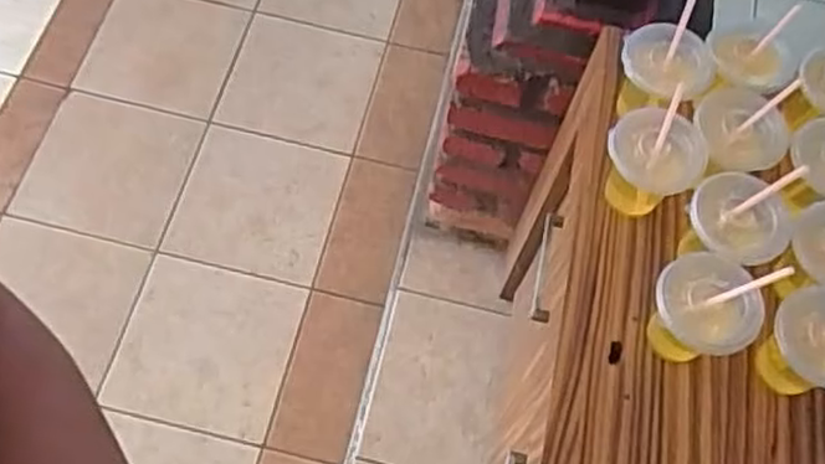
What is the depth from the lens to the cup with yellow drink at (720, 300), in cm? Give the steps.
Opposite edges: (660, 272), (794, 272)
True size across the view ≈ 11.8 cm
Apparent size = 794 - 660 = 134 px
Focal length ≈ 850 px
Depth = focal length × true size / apparent size = 850 × 11.8 / 134 = 74.9 cm
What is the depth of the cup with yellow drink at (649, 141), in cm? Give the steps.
Opposite edges: (604, 198), (705, 140)
True size across the view ≈ 11.4 cm
Apparent size = √((705 - 604)² + (198 - 140)²) = 116 px
Depth = focal length × true size / apparent size = 850 × 11.4 / 116 = 83.5 cm
